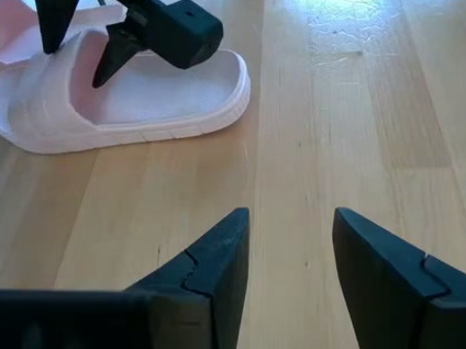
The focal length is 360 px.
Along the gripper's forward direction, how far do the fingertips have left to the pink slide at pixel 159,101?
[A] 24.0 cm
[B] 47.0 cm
A
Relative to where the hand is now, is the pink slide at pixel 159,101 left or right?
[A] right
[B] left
B
